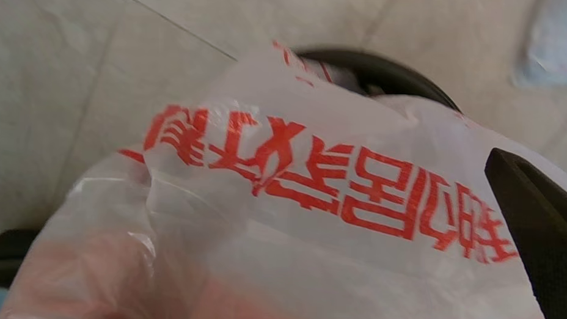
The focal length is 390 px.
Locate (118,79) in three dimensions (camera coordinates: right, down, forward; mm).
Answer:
(-225, -110, 561)

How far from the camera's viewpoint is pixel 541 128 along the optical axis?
1.627 feet

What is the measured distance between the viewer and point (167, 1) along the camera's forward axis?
51.7 centimetres

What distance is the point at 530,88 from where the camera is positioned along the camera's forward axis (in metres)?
0.48

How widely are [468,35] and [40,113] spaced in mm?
597

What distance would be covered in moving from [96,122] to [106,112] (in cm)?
2.4

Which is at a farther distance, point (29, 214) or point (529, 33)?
point (29, 214)

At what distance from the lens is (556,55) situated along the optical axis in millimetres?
457

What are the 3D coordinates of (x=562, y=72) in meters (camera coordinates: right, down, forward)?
(0.341, -0.107, 0.464)

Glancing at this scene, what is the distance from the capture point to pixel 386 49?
0.49m

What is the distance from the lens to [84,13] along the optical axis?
21.28 inches

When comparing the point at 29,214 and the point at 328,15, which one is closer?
the point at 328,15

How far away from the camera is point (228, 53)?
1.718ft

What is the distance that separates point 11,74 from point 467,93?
0.63m

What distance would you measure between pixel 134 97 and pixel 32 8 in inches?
6.67

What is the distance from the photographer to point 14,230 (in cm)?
63.1

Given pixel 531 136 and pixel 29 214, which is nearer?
pixel 531 136
